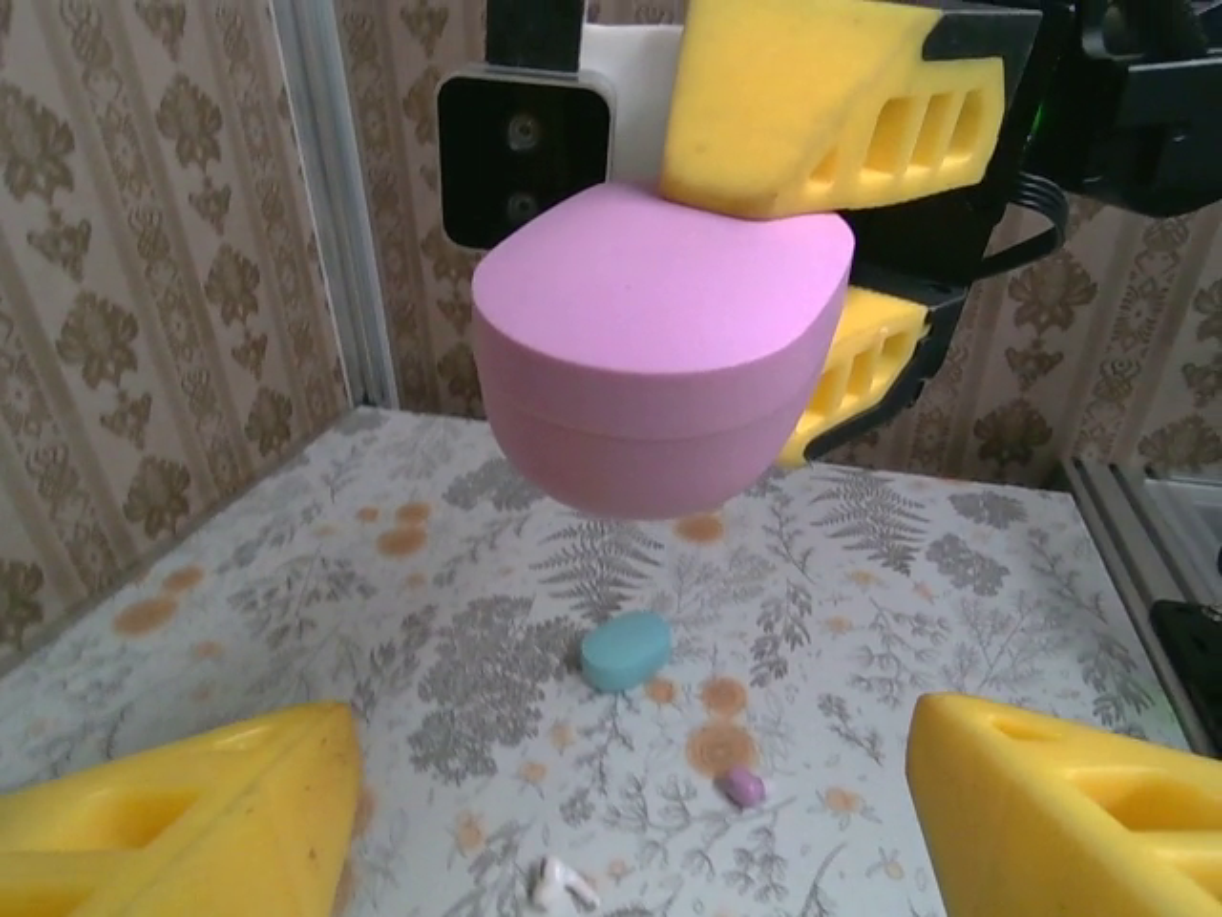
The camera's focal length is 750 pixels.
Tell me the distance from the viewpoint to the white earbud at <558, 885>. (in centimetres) I'd estimate 34.3 centimetres.
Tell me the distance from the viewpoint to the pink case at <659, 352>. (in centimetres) I'd estimate 7.3 centimetres.
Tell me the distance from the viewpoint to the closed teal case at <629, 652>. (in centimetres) I'd estimate 45.1 centimetres.
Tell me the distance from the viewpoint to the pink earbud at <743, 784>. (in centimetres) I'd estimate 38.4 centimetres.
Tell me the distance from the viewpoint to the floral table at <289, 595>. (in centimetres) I'd estimate 53.6 centimetres.
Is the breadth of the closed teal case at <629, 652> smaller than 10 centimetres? Yep.
